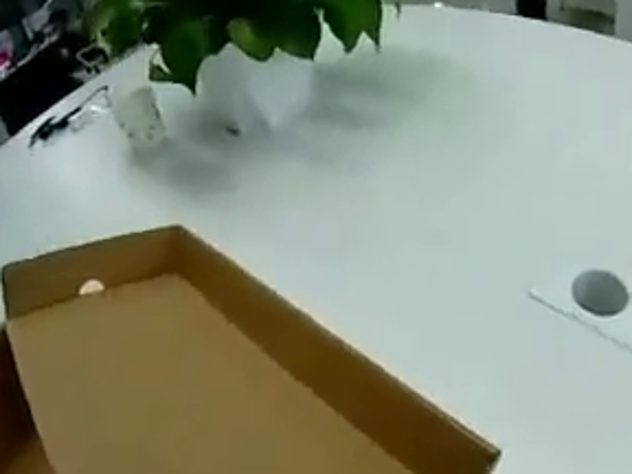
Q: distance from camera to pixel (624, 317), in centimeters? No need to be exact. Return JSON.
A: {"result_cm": 25}
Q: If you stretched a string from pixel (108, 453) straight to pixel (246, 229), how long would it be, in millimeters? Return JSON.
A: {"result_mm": 256}
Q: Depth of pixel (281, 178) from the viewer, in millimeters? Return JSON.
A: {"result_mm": 472}
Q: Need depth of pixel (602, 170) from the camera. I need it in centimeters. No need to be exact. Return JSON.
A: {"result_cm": 36}
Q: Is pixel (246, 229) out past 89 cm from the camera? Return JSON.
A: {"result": false}
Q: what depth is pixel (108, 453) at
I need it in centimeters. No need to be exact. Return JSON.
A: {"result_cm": 19}
